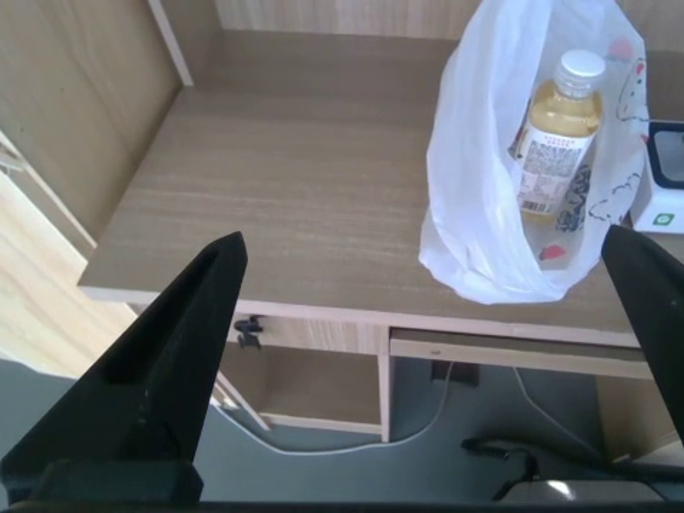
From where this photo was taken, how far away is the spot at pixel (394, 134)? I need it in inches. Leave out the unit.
22.7

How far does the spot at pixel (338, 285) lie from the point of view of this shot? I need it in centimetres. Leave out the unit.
45.4

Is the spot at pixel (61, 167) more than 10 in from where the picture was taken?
yes

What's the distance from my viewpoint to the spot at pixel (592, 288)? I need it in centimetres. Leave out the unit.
44.5

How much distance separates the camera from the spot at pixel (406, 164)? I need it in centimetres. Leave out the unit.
54.7

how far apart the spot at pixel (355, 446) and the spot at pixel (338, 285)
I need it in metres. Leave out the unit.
0.686

